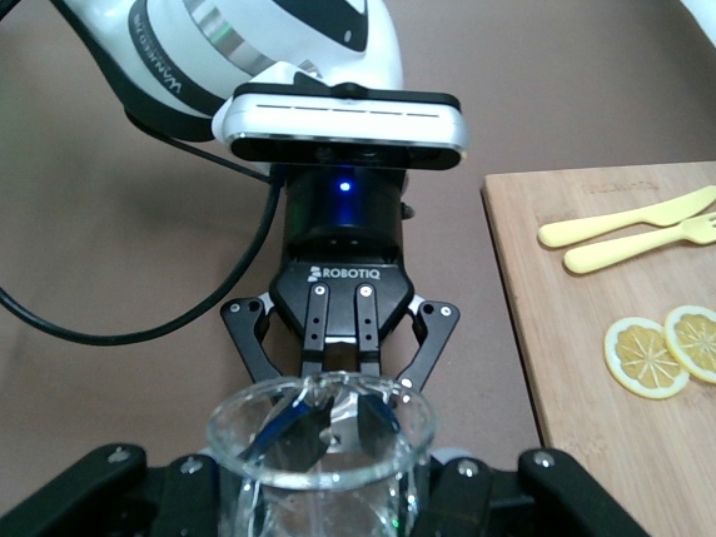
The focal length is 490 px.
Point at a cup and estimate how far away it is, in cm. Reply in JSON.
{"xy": [322, 456], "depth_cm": 13.0}
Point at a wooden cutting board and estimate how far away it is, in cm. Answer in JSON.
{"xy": [684, 460], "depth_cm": 30.5}
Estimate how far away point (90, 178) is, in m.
0.468
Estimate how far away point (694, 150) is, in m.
0.475
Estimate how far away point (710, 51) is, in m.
0.563
